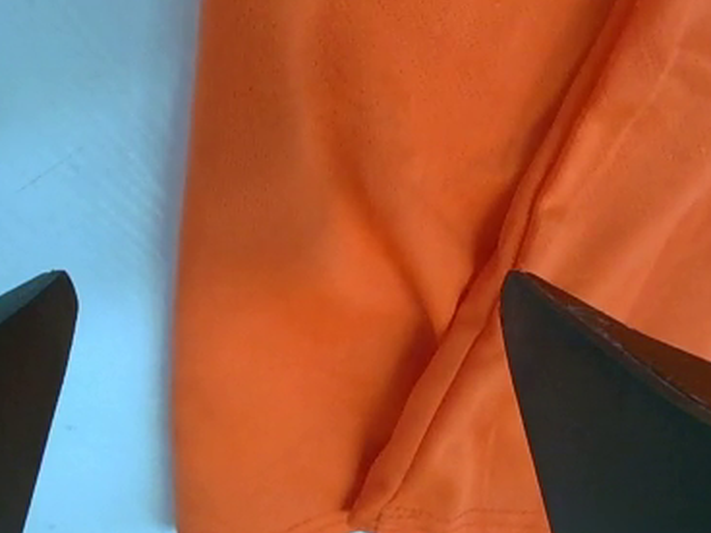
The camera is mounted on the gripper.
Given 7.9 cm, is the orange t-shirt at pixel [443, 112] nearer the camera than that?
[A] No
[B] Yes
[A]
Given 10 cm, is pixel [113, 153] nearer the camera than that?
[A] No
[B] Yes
[A]
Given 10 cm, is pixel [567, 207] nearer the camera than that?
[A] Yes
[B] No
[B]
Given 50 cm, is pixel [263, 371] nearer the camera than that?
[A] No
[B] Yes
[B]
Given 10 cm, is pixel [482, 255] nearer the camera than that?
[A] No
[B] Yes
[A]
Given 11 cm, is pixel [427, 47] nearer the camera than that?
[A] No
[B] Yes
[A]
